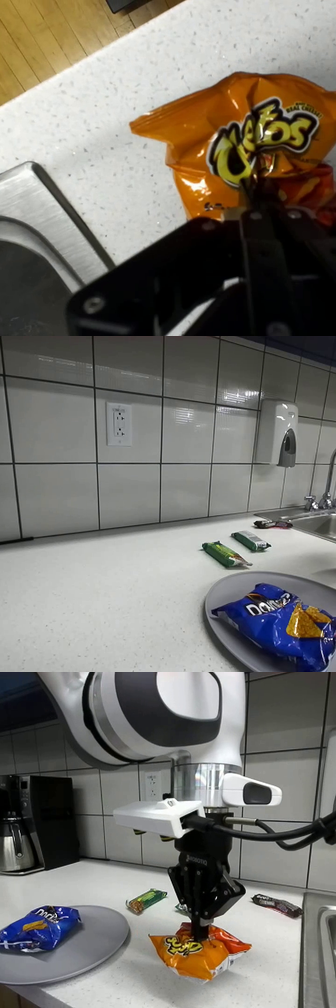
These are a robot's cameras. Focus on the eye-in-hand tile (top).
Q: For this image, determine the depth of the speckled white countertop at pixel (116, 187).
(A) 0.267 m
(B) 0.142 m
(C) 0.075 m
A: A
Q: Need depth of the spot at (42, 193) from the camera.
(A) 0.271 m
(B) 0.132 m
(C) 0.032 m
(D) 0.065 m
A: A
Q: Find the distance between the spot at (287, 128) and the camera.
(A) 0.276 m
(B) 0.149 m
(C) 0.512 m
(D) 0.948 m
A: B
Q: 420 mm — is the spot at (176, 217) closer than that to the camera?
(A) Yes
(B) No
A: A
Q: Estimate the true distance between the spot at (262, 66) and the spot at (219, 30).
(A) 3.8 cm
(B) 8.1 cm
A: A
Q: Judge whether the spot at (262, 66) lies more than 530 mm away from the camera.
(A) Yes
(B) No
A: B
